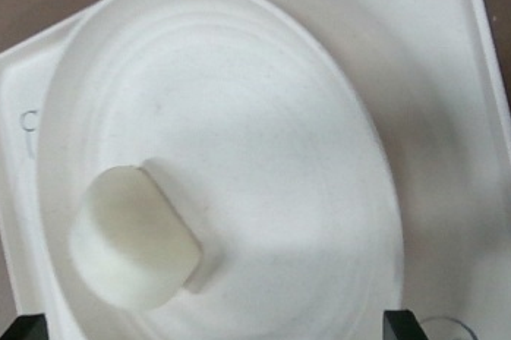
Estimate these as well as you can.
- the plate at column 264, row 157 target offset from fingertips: 1.6 cm to the right, 3.3 cm up, 7.8 cm forward
